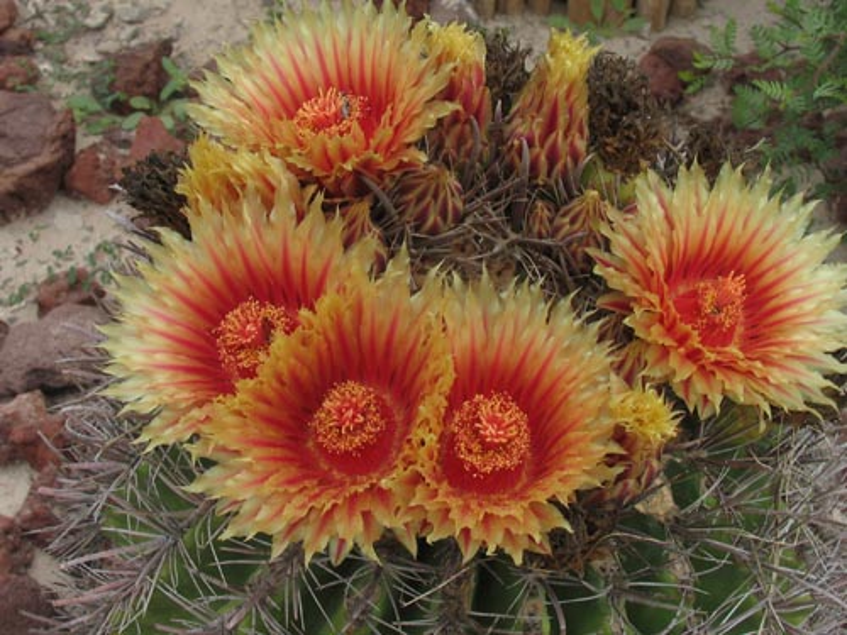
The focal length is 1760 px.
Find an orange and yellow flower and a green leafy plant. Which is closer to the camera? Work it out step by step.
Orange and yellow flower: at (332, 420), depth ≈ 41.8 cm
Green leafy plant: at (139, 104), depth ≈ 78.6 cm
Compare the depths: 41.8 < 78.6
Closer to the camera: orange and yellow flower
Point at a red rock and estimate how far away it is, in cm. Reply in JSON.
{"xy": [141, 71], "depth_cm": 79.1}
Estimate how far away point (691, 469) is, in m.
0.455
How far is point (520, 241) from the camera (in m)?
0.457
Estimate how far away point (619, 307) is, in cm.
44.1
